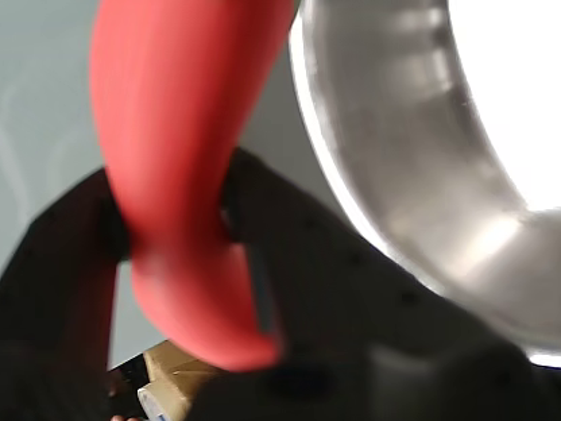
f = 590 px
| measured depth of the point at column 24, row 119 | 40.9 centimeters |
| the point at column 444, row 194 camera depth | 28.5 centimeters |
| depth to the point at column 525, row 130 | 28.2 centimeters |
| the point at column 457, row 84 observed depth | 30.1 centimeters |
